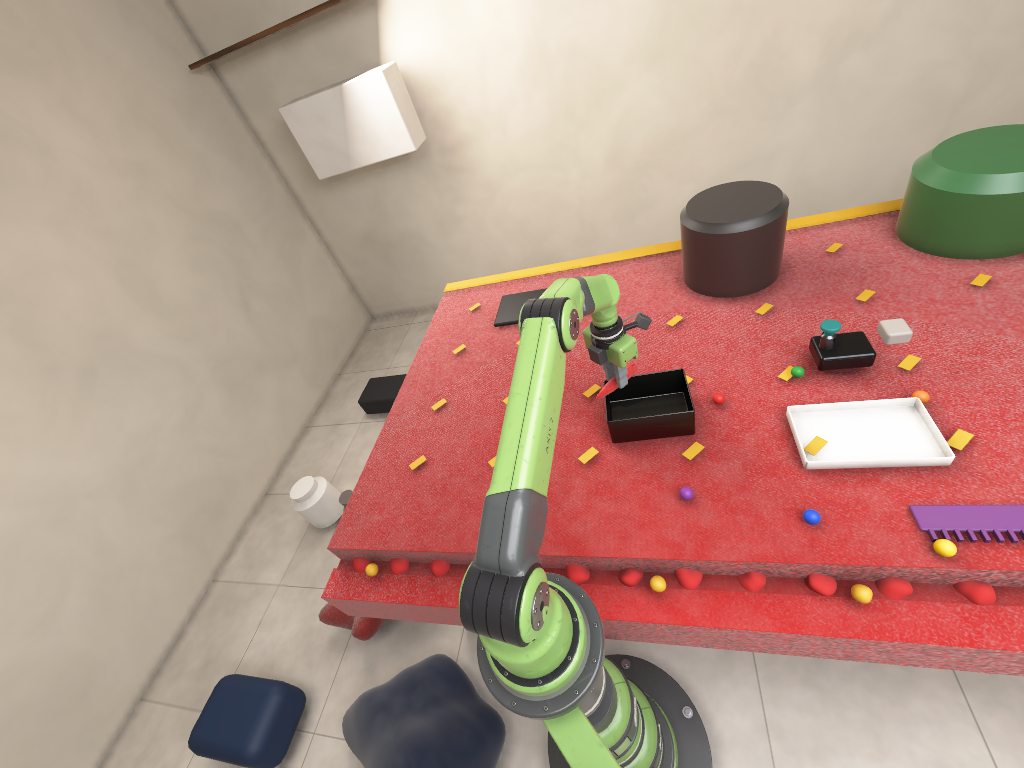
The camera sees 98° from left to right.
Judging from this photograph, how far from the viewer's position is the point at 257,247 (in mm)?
2441

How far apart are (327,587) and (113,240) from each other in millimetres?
1747

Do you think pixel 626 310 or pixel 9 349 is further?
pixel 9 349

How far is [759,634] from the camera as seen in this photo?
2.441 feet

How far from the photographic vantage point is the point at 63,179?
1.65 m

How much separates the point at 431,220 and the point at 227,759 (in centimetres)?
254.5

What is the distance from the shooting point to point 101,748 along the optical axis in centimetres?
160.1

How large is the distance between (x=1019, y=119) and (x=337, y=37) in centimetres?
305.3

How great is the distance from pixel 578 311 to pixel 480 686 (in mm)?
1327

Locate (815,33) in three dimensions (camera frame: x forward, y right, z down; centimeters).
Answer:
(181.6, 124.2, -143.5)

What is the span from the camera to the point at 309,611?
1772mm

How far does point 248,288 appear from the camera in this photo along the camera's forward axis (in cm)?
236.2

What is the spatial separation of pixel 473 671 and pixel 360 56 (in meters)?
2.67

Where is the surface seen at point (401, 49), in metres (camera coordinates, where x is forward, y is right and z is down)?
(2.088, -0.520, -1.574)

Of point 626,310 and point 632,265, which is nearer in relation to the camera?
point 626,310

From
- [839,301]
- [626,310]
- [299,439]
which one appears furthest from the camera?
[299,439]

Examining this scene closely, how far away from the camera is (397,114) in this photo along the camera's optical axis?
2072 mm

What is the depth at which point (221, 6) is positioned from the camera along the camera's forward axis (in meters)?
2.08

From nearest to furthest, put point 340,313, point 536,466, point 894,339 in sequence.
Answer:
point 536,466, point 894,339, point 340,313

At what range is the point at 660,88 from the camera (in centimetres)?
203.4

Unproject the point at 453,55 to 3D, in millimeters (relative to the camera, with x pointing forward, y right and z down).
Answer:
(2072, -273, -1534)

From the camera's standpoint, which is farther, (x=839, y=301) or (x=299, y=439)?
(x=299, y=439)

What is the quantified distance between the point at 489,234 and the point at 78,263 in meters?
1.87
